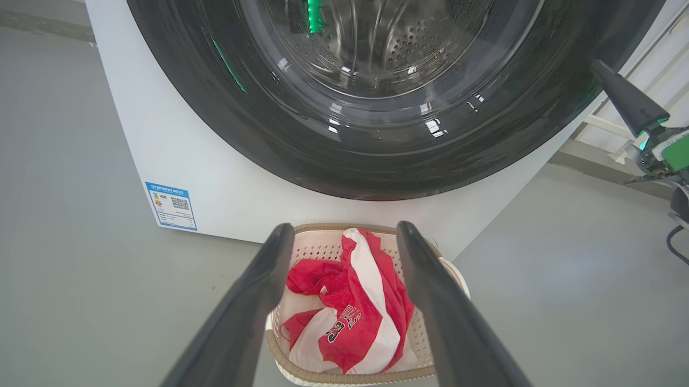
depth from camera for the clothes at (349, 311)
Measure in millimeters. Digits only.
400
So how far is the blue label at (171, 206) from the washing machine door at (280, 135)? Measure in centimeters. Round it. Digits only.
29
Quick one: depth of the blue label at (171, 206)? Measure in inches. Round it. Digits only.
18
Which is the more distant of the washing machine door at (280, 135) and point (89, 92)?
point (89, 92)
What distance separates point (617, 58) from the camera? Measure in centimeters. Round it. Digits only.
24
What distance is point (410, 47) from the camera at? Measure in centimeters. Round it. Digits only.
32
